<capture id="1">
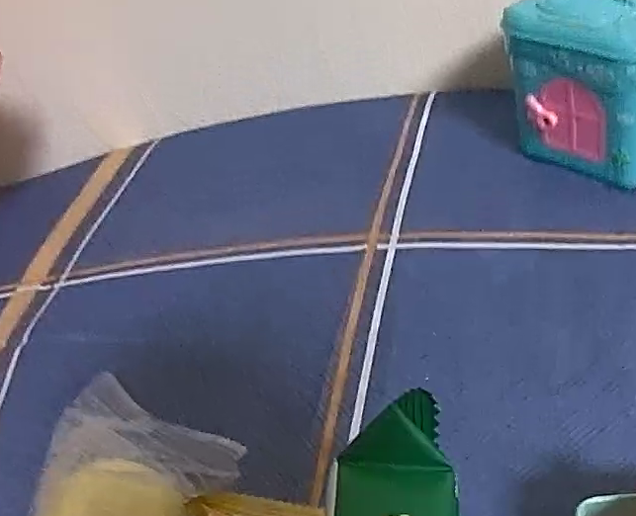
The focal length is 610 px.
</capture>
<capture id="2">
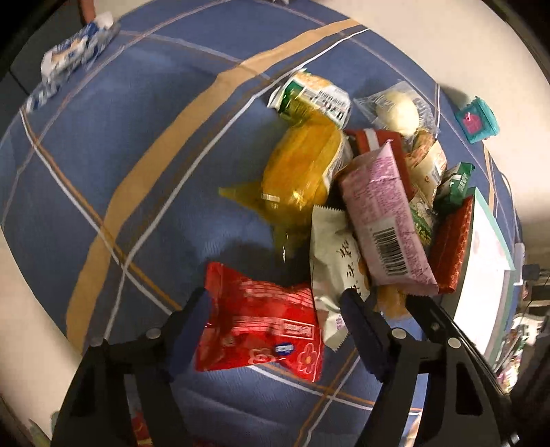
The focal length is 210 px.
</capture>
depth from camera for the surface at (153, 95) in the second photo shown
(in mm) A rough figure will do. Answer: 169 mm
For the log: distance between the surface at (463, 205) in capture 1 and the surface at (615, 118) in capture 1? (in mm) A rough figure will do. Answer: 85 mm
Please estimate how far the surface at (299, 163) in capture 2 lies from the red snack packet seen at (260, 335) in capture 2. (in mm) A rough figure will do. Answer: 106 mm
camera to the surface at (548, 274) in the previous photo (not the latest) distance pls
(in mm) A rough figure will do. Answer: 242 mm
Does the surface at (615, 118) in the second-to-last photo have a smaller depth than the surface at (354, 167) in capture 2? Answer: no
